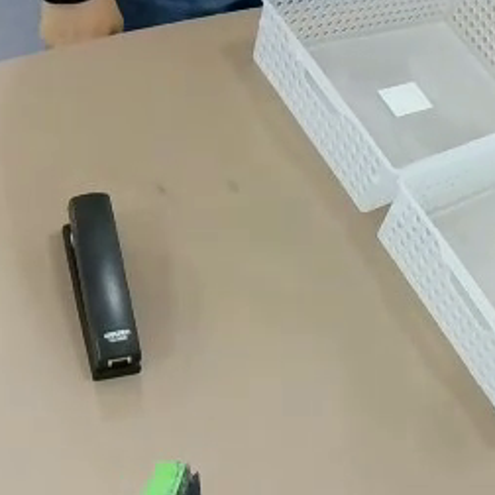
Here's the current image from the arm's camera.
the small black stapler near 93,246 len ... 11.9 cm.
